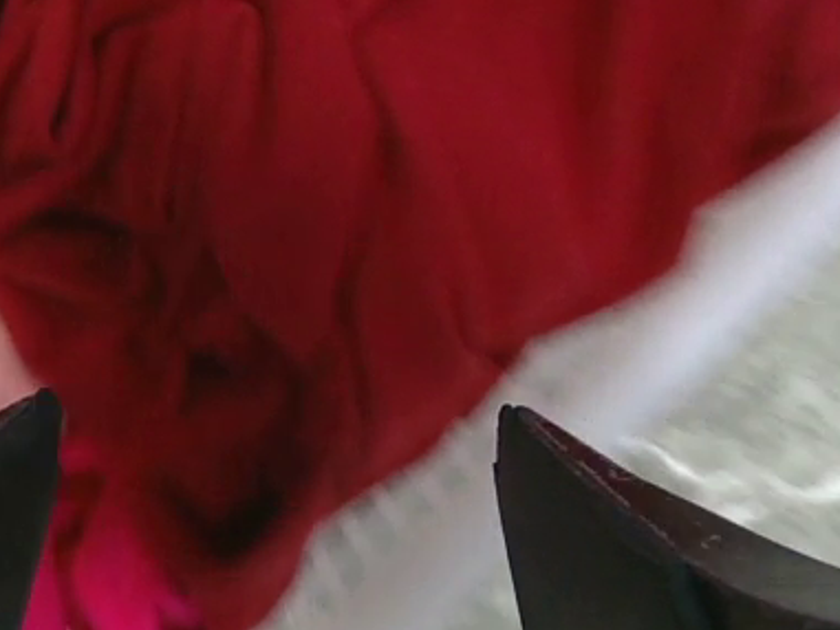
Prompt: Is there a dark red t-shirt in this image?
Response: yep

